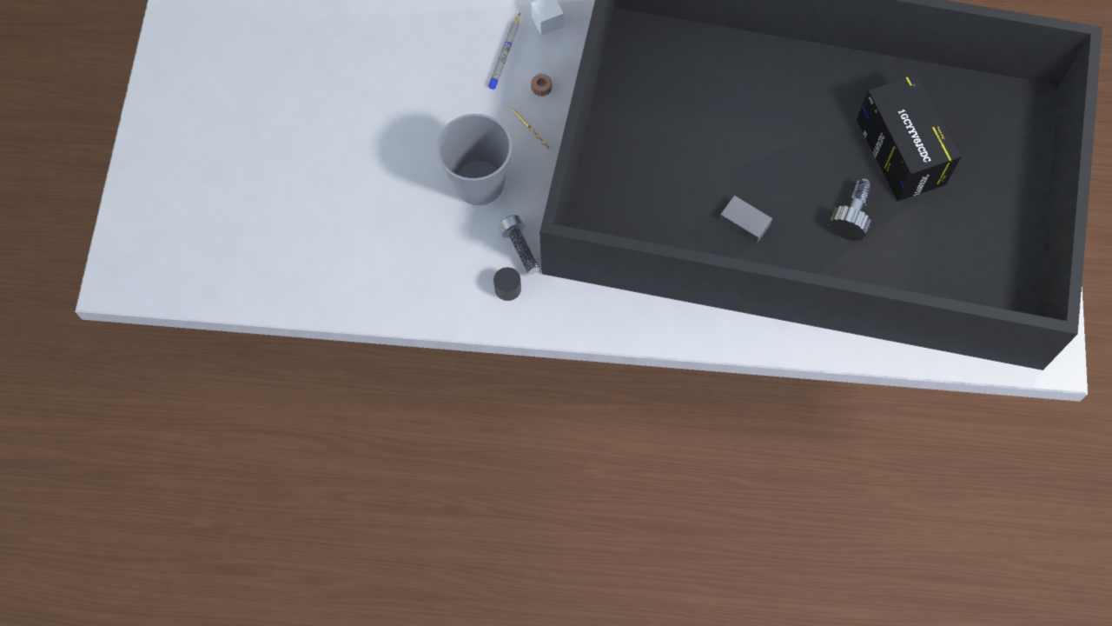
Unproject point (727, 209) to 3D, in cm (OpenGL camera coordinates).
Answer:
(20.8, 12.6, -168.3)

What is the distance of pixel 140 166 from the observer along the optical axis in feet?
5.696

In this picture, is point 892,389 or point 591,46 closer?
point 591,46

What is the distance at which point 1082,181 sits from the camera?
62.26 inches

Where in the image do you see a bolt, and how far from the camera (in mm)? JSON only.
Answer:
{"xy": [513, 232], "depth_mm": 1673}

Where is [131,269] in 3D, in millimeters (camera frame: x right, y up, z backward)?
(-514, 52, -1684)

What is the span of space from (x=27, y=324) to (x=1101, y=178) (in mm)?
2016

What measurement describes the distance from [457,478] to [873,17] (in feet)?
3.662

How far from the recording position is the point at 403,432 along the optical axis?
245.5 centimetres

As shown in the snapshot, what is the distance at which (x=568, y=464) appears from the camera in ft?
7.974

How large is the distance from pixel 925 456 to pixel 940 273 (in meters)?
0.838

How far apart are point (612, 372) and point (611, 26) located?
84.1cm

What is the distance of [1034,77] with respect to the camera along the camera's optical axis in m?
1.759

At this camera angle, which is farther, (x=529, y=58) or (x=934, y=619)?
(x=934, y=619)

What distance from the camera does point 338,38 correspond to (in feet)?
5.911

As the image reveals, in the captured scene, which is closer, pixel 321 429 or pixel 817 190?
pixel 817 190

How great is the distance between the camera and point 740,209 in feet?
5.518

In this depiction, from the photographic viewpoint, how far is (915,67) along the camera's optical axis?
1774mm
